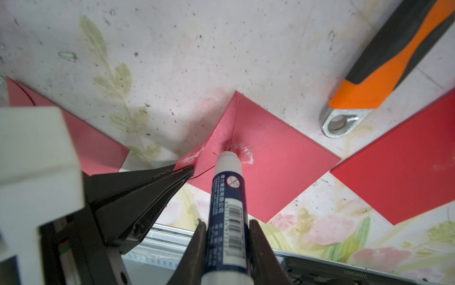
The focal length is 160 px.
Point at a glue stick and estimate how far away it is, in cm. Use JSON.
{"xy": [228, 197], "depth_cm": 9.6}
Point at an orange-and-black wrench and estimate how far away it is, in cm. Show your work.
Location: (394, 56)
Edges: (366, 47), (403, 79)
Size in the image = √((403 − 366)² + (79 − 47)²) = 49 px
Real size ≈ 2.7 cm
Distance from the camera = focal length × real size / size in the image = 160 × 2.7 / 49 = 8.8 cm
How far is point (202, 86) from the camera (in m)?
0.123
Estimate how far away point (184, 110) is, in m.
0.136
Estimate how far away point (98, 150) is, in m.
0.171
